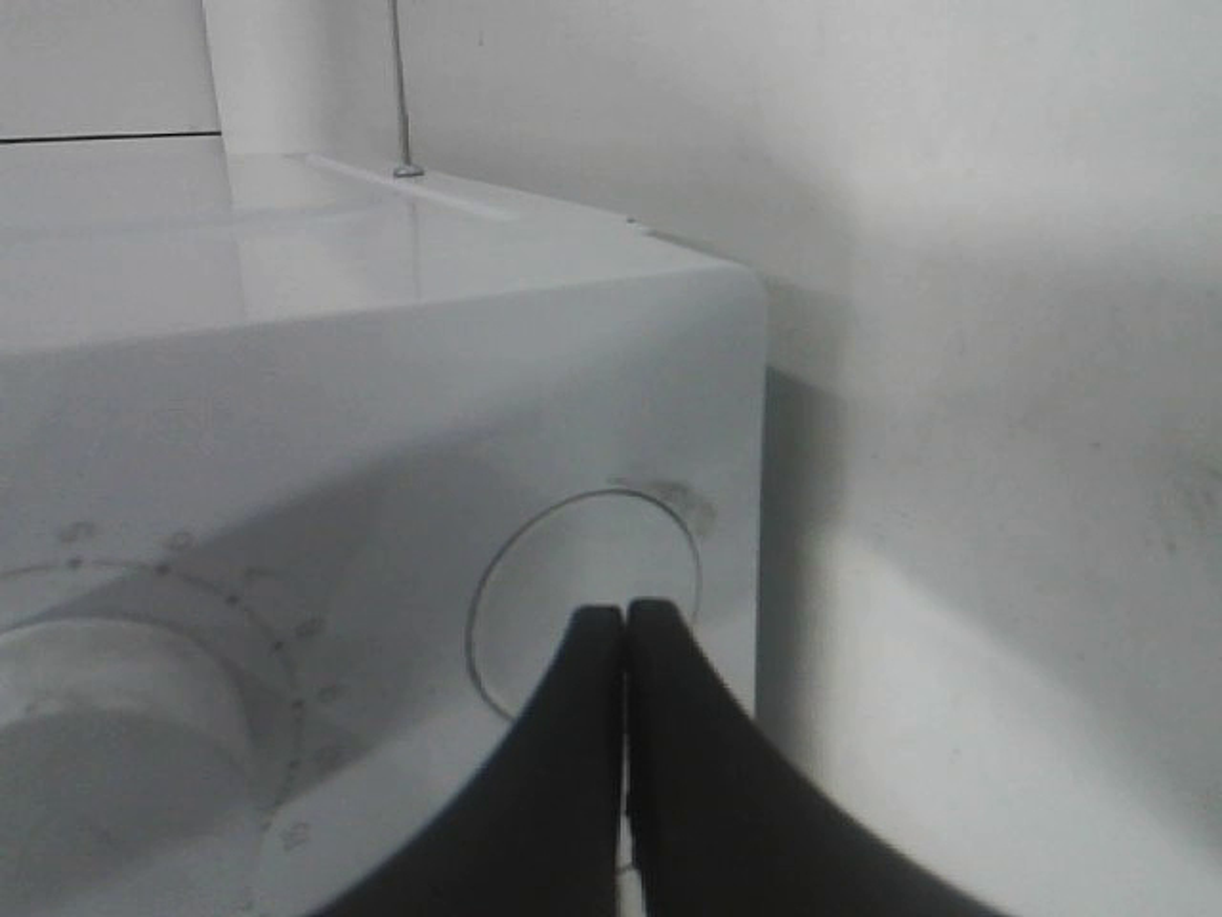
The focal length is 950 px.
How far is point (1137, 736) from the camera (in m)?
0.11
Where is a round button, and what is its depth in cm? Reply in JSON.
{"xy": [608, 545], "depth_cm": 13.0}
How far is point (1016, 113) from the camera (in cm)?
11.3
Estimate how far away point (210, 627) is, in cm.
10.7
